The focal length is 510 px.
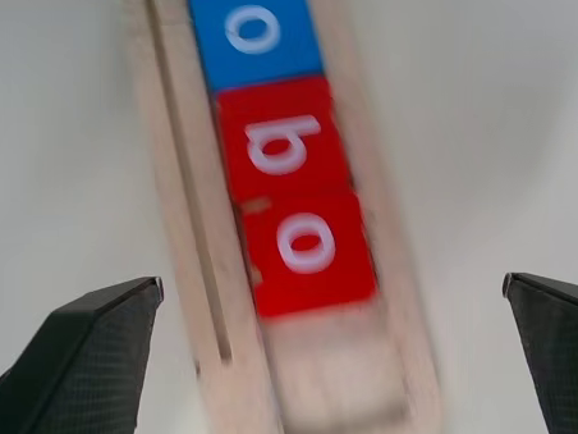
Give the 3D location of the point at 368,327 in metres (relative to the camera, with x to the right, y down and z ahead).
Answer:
(0.022, 0.030, 0.134)

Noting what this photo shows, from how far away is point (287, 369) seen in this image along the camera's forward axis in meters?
0.131

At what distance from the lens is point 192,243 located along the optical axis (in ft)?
0.441

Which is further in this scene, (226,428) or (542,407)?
(226,428)

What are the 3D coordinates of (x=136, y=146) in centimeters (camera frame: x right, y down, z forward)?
(-4.3, -2.0, 14.6)

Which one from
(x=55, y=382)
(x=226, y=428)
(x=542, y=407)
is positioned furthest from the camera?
(x=226, y=428)

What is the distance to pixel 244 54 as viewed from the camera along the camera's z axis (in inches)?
5.54

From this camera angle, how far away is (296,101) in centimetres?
13.8

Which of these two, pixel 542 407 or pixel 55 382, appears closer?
pixel 55 382

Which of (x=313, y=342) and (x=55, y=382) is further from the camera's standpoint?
(x=313, y=342)

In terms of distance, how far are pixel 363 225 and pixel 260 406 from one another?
0.179 feet

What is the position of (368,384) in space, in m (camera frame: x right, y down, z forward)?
(0.021, 0.045, 0.132)

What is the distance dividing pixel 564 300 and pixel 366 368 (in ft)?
0.213

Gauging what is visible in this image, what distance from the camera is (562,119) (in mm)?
146

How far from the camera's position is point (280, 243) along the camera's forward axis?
5.11 inches

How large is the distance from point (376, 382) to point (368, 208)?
0.154 feet

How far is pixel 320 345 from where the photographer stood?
13.2cm

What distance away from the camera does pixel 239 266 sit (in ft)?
0.442

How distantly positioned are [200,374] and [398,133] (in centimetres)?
8.5

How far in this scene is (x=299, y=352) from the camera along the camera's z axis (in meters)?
0.132

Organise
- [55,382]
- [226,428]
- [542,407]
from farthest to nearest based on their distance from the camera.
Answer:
[226,428]
[542,407]
[55,382]

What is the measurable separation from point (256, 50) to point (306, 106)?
0.021 meters
